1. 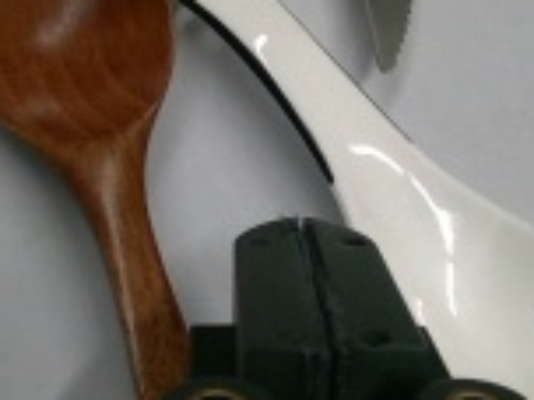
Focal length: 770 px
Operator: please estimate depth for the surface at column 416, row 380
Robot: 0.08 metres
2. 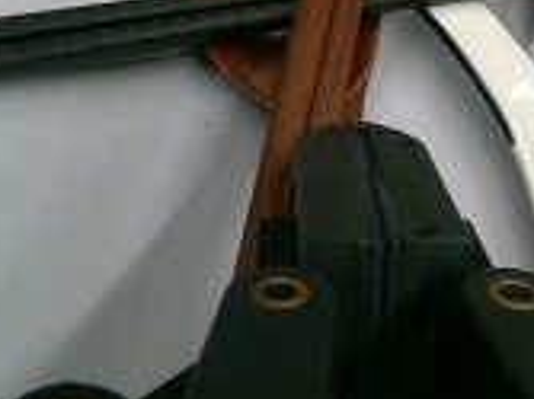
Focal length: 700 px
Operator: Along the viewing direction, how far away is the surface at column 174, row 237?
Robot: 0.14 metres
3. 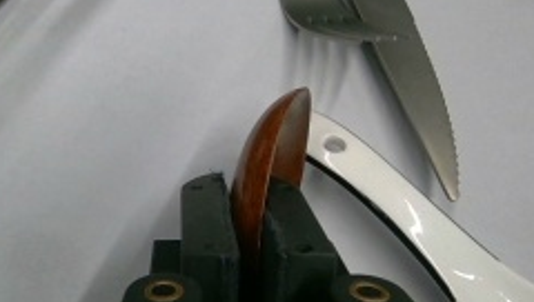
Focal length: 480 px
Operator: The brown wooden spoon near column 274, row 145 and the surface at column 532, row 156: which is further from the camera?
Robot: the surface at column 532, row 156
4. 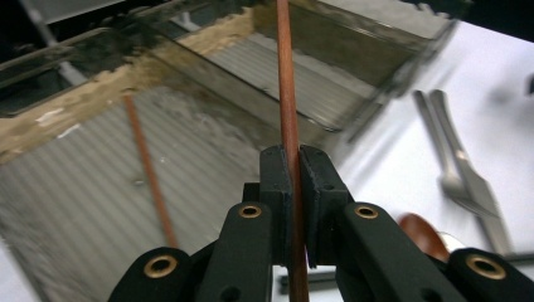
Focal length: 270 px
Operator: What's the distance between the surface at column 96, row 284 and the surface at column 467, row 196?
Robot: 0.32 metres
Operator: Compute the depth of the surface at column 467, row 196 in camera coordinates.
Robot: 0.25 metres
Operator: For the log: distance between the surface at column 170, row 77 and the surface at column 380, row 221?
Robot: 0.23 metres
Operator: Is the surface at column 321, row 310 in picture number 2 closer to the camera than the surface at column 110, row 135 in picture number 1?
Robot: yes
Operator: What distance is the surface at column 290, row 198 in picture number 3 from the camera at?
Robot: 0.10 metres
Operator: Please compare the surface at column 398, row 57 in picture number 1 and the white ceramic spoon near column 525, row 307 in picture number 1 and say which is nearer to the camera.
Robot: the white ceramic spoon near column 525, row 307 in picture number 1
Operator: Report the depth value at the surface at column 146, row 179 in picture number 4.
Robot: 0.25 metres
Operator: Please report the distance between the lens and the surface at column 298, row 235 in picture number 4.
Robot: 0.09 metres
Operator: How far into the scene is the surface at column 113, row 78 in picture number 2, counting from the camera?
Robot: 0.15 metres
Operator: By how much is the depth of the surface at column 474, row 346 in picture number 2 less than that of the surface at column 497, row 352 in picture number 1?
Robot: 0.05 metres
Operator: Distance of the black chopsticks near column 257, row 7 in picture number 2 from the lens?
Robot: 0.14 metres
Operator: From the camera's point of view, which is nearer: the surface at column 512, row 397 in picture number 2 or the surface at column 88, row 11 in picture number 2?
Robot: the surface at column 512, row 397 in picture number 2
